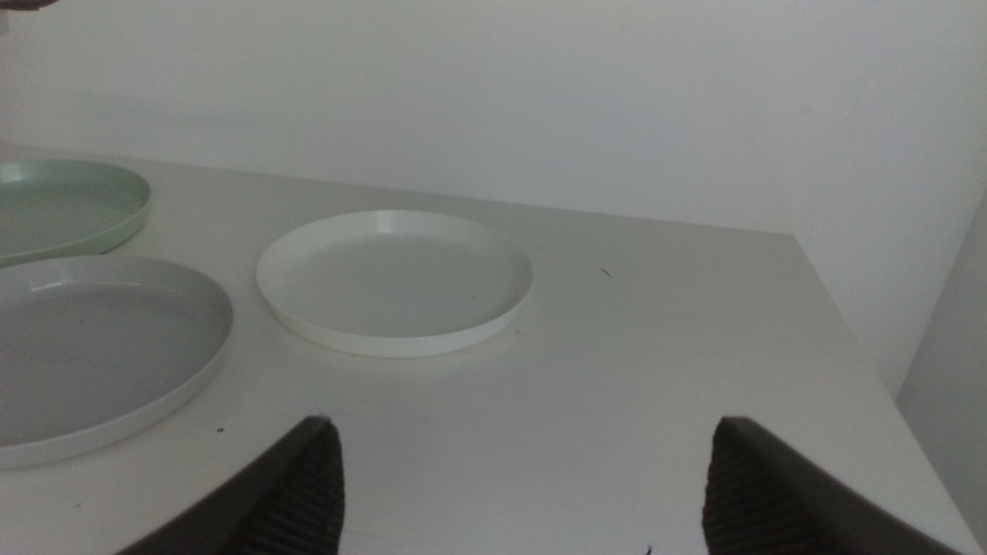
Q: Is the grey bowl at <93, 355> less than 220 mm away from the gripper tips or not?
A. Yes
B. No
A: B
Q: Is the white bowl at <395, 281> found on the right side of the jaws from the camera's view?
A. Yes
B. No
A: B
